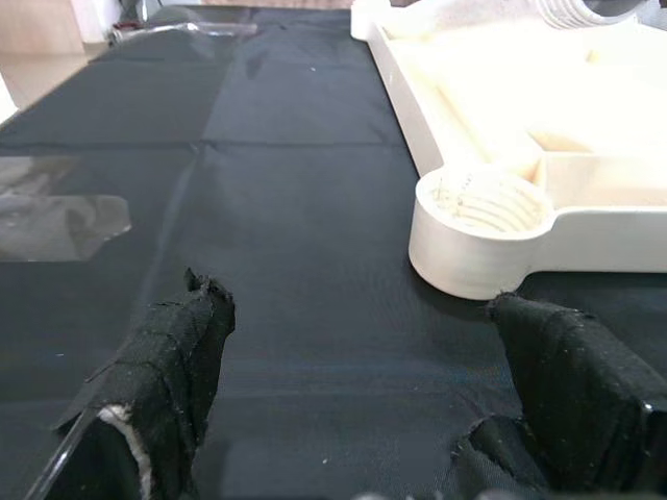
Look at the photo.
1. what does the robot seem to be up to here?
maybe handling or assembling a plastic rack
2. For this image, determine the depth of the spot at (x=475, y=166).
Approximately 7.8 inches
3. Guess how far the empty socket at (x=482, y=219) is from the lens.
Approximately 7.9 inches
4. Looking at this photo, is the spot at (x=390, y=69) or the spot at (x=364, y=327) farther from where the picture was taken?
The spot at (x=390, y=69)
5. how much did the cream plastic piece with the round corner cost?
can't tell from the photo
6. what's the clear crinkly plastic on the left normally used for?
wrapping or packaging things
